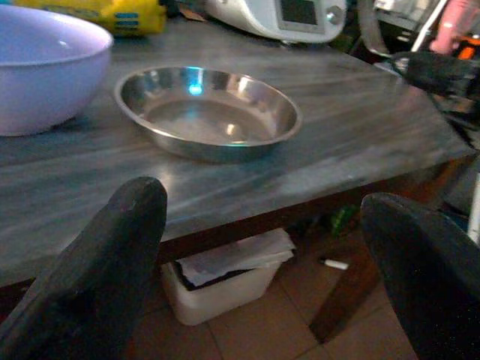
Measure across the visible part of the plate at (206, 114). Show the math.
Real span ≈ 14.7 cm
Opposite edges: (113, 98), (297, 131)
Span in pixels = √((297 - 113)² + (131 - 98)²) = 187 px
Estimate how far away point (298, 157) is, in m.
0.270
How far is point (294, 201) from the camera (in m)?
0.239
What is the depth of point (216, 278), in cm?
70.4
